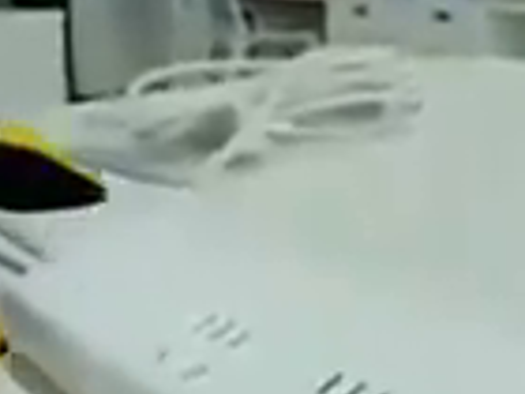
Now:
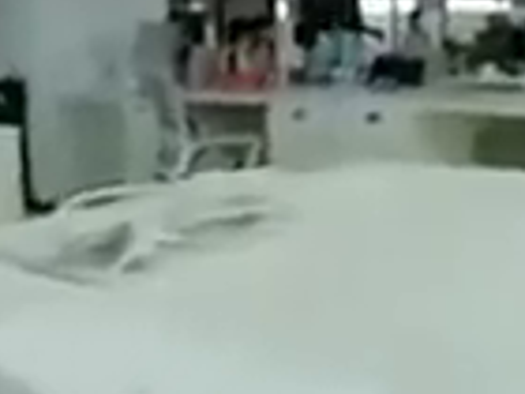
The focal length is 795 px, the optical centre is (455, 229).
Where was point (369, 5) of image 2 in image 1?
out of view
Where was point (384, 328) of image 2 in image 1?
out of view
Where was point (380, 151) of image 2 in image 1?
[445, 53]
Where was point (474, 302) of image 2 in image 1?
out of view
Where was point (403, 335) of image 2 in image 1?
out of view
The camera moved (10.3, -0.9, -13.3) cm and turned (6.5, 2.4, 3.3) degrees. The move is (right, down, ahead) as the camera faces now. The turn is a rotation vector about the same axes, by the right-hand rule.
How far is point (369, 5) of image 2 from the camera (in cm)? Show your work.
Match in image 1: out of view, so can't triangulate
Estimated depth: about 516.6 cm
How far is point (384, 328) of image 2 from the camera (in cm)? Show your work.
Match in image 1: out of view, so can't triangulate
Estimated depth: about 46.1 cm
